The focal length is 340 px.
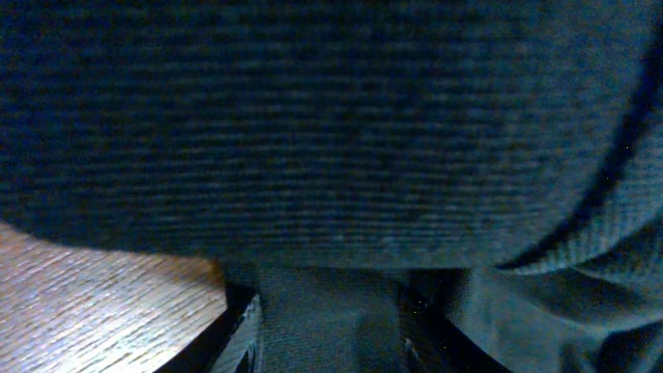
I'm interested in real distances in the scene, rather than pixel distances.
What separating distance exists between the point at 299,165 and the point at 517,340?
127 mm

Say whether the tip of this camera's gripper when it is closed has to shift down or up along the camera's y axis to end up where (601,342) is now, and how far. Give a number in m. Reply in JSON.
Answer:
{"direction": "down", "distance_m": 0.036}

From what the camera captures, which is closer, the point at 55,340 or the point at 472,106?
the point at 472,106

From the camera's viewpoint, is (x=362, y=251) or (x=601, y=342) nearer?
(x=362, y=251)

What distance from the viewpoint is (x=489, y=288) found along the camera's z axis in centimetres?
11.6

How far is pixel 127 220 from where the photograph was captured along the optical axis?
52 mm

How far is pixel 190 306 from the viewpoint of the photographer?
9.3 centimetres

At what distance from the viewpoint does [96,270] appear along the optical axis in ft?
0.27

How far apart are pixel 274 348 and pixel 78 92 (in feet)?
0.28

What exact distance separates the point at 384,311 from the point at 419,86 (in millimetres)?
82

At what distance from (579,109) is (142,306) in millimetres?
104

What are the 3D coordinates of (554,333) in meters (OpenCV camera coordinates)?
(0.090, 0.059, 0.135)

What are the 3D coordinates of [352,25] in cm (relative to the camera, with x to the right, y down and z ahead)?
(0.2, -2.0, 4.1)

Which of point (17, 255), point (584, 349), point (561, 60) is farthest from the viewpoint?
point (584, 349)

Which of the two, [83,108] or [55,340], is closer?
[83,108]

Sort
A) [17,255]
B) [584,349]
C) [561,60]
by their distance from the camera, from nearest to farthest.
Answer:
[561,60] → [17,255] → [584,349]

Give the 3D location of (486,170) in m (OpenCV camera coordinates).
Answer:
(0.023, -0.002, 0.050)

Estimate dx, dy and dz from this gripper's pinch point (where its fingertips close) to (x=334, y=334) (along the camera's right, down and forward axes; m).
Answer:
(0.001, 0.012, 0.010)

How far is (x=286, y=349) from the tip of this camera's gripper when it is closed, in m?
0.02

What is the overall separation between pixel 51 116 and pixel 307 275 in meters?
0.07

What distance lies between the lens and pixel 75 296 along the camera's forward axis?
82 millimetres

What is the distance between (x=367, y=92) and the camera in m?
0.04

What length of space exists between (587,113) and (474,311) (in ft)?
0.28

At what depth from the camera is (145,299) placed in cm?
8.8

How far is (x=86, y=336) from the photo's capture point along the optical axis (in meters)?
0.09

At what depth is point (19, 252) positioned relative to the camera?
7.6cm

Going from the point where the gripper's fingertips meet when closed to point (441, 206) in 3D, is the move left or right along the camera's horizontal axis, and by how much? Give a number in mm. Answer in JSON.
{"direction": "right", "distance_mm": 18}
